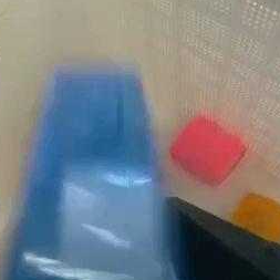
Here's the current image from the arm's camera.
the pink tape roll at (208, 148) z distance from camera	33.9 centimeters
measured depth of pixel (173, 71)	35.0 centimeters
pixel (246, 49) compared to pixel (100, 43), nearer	pixel (246, 49)
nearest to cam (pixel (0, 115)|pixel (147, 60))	pixel (0, 115)
